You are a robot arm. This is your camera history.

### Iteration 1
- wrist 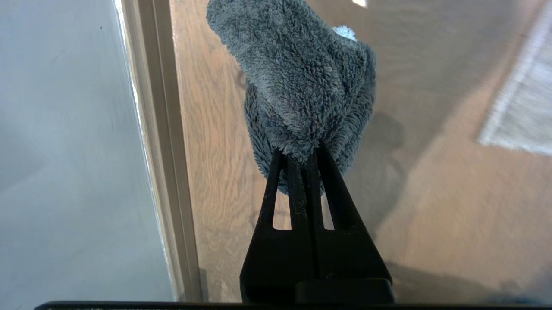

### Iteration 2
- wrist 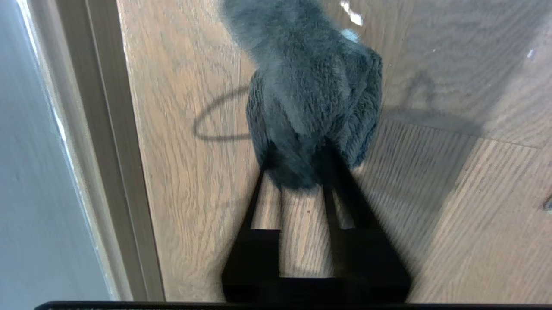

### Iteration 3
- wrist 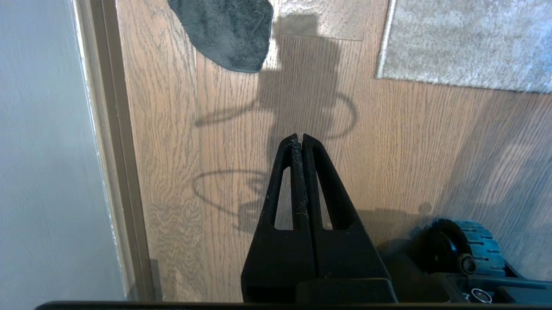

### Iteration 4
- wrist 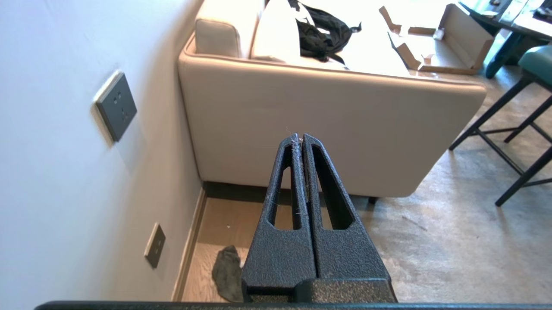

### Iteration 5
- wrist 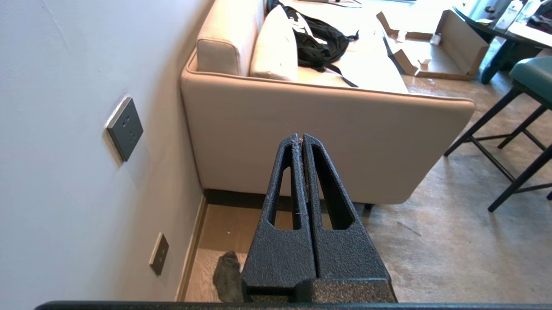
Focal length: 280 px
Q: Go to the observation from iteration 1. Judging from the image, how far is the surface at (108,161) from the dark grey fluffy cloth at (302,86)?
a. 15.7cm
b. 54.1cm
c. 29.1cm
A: c.
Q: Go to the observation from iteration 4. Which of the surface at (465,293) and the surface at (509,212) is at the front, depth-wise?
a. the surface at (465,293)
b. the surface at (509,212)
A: a.
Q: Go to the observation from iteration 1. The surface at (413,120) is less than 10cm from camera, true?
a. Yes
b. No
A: b.
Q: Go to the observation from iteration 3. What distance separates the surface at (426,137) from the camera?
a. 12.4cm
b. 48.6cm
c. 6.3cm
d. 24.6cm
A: b.
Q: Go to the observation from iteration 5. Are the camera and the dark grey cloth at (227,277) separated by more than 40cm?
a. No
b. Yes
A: b.
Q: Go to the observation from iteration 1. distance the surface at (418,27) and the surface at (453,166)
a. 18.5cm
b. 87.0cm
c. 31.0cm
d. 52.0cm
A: a.
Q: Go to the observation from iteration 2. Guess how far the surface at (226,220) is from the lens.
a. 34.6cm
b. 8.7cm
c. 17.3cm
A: a.
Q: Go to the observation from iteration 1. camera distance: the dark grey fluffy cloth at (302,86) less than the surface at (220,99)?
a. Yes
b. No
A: a.
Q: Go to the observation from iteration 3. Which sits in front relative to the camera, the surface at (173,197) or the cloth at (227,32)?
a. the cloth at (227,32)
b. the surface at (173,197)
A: a.
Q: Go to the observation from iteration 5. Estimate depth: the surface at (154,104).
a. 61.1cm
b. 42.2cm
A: a.
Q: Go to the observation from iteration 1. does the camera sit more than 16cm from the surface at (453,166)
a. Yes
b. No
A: a.
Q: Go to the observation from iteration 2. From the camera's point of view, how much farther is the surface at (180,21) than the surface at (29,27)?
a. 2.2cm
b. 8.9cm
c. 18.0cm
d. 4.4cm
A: d.
